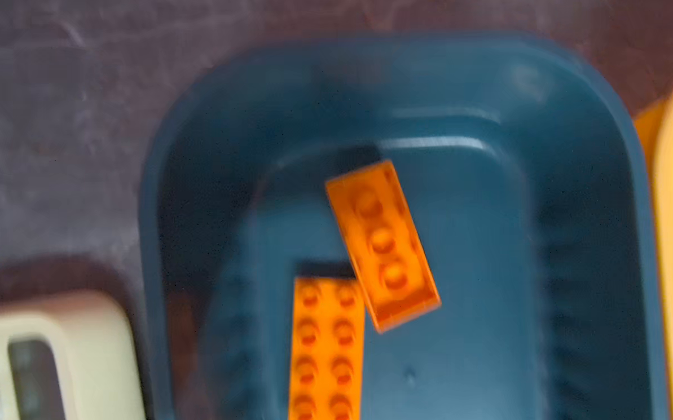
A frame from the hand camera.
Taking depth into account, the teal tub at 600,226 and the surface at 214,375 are 6.1 in apart.
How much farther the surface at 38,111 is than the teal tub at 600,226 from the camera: 2.8 in.
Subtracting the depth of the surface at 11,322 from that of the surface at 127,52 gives 1.3 in.
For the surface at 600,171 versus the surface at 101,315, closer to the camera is the surface at 600,171.
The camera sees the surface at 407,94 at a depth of 6.1 in.
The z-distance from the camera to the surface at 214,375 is 5.7 in.
